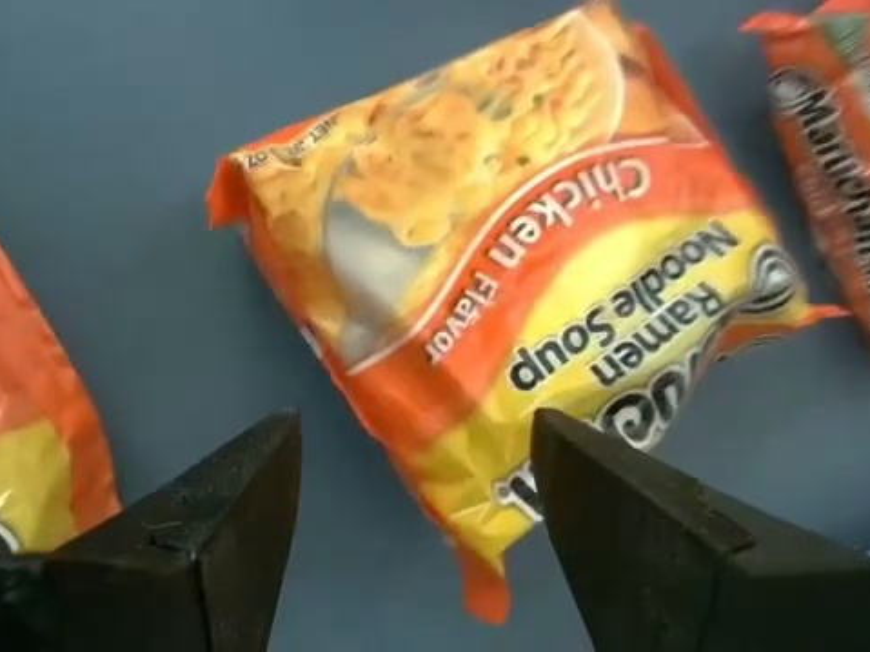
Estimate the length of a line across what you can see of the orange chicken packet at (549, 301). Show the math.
Actual size: about 10.0 cm
Opposite edges: (403, 82), (649, 449)
Size in the image = sqrt((649 - 403)^2 + (449 - 82)^2) = 442 px
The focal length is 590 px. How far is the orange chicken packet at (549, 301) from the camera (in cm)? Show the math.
Distance = focal length * actual size / size in the image = 590 * 10.0 / 442 = 13.3 cm
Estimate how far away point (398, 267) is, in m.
0.12
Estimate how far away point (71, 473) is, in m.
0.12
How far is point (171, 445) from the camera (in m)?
0.14
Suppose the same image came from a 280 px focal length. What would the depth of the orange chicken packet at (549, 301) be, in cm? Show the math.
Distance = focal length * actual size / size in the image = 280 * 10.0 / 442 = 6.3 cm
